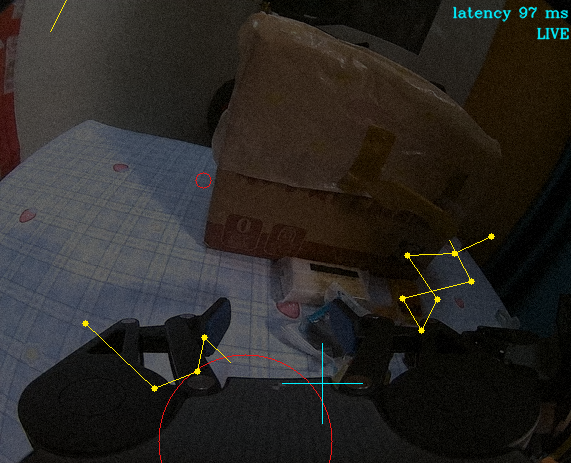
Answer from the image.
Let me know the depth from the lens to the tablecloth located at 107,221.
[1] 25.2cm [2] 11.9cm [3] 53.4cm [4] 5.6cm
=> [1] 25.2cm
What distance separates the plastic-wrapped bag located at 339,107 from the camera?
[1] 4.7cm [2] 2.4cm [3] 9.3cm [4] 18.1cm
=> [4] 18.1cm
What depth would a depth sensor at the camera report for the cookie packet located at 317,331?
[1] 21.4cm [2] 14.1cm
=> [1] 21.4cm
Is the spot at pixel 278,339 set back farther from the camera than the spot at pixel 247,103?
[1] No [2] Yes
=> [2] Yes
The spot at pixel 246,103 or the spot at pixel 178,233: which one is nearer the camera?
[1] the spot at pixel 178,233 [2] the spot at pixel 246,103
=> [2] the spot at pixel 246,103
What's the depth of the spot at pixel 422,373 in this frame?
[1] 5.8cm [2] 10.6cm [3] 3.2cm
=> [1] 5.8cm
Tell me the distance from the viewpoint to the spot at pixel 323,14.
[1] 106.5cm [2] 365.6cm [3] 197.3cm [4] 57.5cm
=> [1] 106.5cm
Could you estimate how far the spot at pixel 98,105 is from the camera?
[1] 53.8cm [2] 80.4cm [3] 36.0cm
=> [2] 80.4cm
